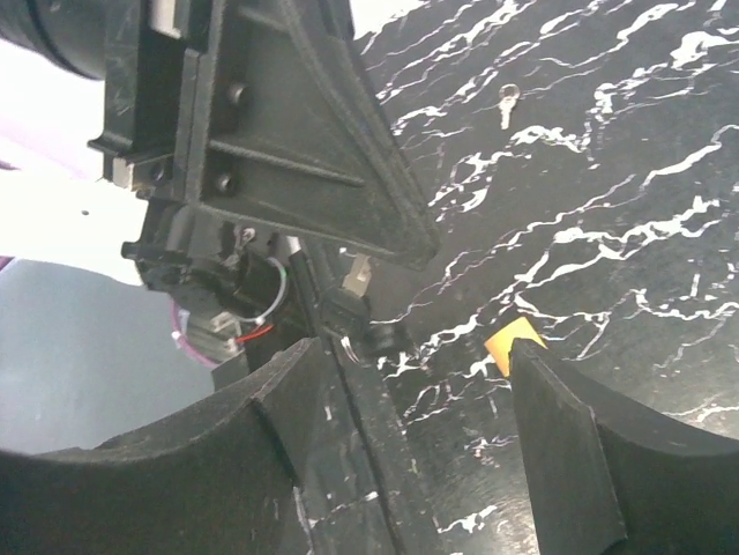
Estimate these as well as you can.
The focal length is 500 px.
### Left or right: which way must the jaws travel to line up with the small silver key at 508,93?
Right.

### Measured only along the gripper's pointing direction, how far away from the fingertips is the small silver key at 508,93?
About 13.8 inches along the axis.

